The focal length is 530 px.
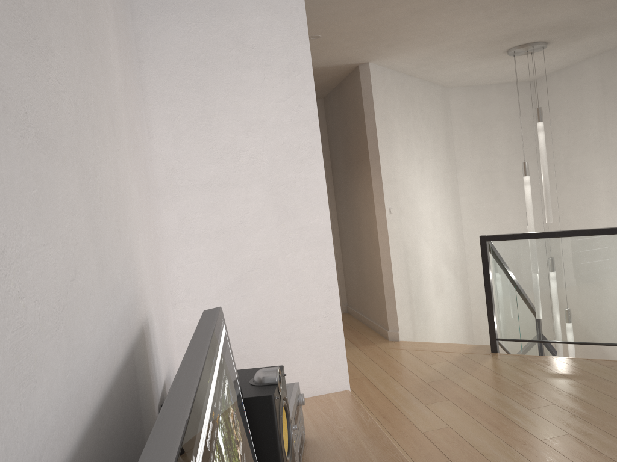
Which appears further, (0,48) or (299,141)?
(299,141)

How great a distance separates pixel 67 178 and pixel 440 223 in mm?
6054

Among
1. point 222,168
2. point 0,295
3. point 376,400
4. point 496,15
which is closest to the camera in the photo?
point 0,295

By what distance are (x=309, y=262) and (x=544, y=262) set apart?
2.96 m

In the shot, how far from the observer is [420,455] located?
2.95m

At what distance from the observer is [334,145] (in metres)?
6.39

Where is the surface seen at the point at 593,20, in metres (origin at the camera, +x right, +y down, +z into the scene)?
(2.41, -1.79, 4.53)

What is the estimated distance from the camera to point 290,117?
1.92 metres

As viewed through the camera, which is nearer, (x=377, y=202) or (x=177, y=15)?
(x=177, y=15)

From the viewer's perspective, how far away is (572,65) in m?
6.40

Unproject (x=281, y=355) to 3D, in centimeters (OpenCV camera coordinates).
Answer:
(-10, 45, 194)

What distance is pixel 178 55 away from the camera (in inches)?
72.3

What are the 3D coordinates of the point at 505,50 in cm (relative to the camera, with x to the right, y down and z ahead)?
(193, -177, 523)

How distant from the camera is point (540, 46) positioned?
202 inches

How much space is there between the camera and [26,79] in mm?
492

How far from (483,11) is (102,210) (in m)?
3.87

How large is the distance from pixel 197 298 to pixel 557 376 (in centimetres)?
304

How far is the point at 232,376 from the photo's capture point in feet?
3.17

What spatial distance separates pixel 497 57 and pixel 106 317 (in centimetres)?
561

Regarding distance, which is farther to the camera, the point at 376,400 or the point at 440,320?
the point at 440,320

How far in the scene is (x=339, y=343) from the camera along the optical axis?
198 centimetres

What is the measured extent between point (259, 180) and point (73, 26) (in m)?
1.17

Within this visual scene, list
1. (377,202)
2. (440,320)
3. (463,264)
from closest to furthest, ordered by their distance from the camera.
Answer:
(377,202) < (440,320) < (463,264)
